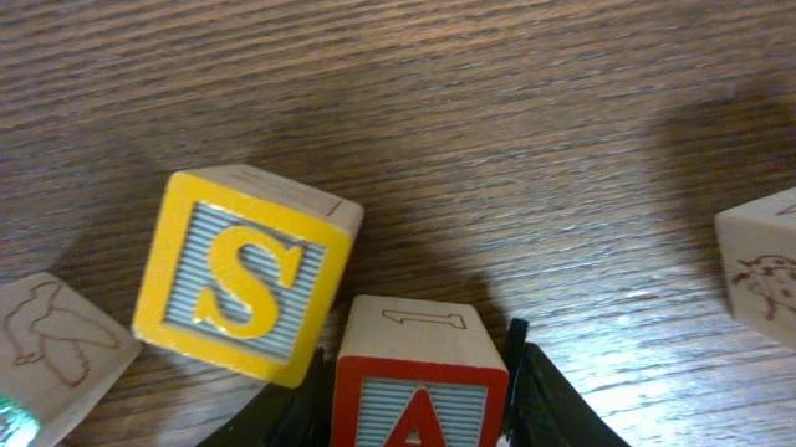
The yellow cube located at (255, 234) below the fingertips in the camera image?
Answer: No.
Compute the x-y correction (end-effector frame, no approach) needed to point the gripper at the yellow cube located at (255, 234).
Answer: Shift it 0.022 metres to the left and 0.042 metres up.
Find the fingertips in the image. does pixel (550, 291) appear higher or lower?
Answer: Pixel (550, 291) is higher in the image.
